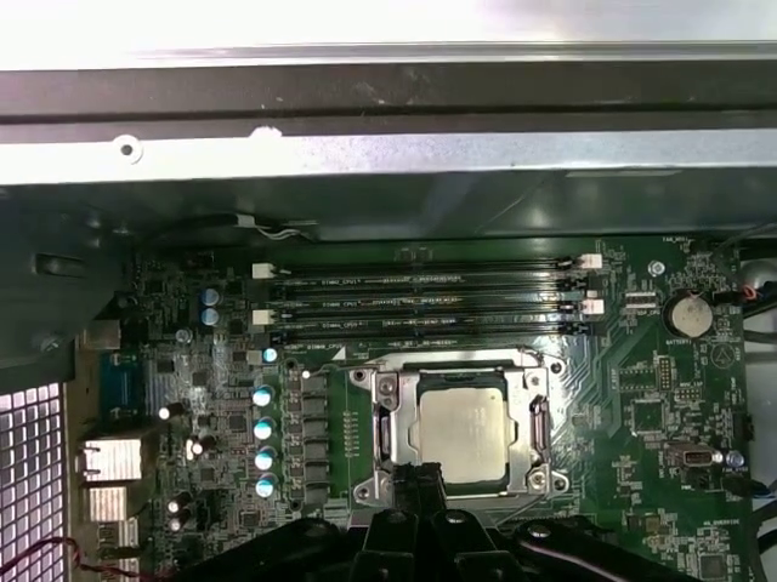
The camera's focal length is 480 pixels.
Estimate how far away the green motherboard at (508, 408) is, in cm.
22.7
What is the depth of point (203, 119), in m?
0.08
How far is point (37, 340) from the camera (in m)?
0.15
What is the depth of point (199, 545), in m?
0.22
